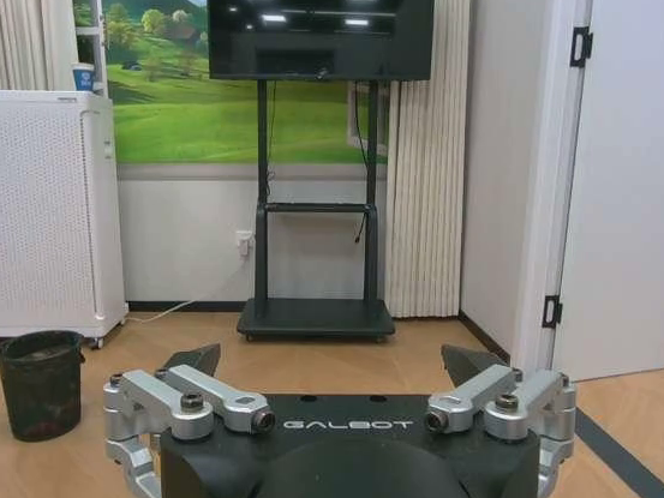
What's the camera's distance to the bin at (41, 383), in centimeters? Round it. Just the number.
127
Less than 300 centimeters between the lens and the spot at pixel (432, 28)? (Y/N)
Y.
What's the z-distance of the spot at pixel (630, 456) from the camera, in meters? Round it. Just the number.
1.35
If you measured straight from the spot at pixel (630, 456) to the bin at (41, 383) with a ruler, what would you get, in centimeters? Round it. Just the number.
166
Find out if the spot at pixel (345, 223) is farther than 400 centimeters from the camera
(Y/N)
N.
